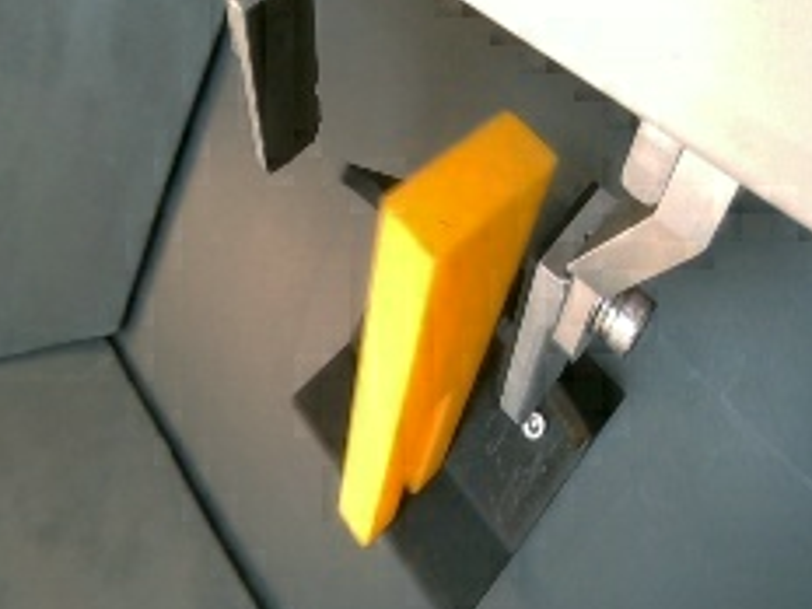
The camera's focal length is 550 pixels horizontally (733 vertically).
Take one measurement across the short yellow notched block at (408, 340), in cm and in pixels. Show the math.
Physical span ≈ 14.9 cm
Edges: (343, 513), (493, 121)
Apparent span = √((493 − 343)² + (513 − 121)²) = 420 px
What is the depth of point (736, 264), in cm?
21.3
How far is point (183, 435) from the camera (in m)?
0.397
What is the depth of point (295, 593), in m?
0.348
